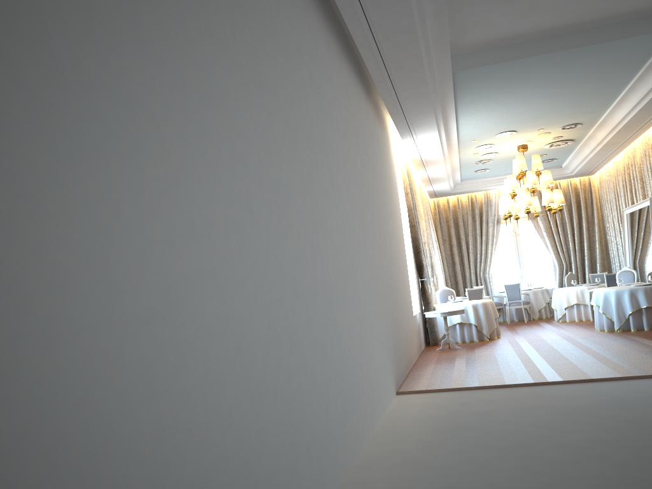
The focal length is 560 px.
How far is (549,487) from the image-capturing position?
3.62m

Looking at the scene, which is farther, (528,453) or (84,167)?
(528,453)

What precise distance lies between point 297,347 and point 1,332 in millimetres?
2320

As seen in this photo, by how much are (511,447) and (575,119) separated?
8.86 meters

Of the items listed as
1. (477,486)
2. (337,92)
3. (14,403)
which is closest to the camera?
(14,403)

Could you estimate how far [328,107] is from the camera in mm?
5424

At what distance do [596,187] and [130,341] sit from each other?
18084mm

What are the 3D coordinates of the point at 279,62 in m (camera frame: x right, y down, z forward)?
(-0.33, -1.28, 3.97)

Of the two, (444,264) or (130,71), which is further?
(444,264)

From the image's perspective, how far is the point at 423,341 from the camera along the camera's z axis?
12.0 metres

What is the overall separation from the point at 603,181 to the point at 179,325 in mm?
16916

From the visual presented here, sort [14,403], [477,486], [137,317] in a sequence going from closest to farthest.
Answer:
[14,403] → [137,317] → [477,486]

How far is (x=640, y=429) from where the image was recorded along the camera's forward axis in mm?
4641

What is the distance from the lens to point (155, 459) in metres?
1.89

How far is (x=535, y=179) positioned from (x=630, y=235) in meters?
3.25

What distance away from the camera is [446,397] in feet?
22.2

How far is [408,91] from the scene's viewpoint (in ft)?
26.2

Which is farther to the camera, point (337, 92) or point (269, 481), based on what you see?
point (337, 92)

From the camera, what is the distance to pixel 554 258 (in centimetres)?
1723

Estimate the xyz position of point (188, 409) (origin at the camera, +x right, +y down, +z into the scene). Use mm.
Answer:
(-523, 625, 2143)

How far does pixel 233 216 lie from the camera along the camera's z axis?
2.82 metres

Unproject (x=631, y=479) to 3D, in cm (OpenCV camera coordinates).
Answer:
(194, 150, 359)

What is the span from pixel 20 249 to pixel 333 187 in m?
3.88
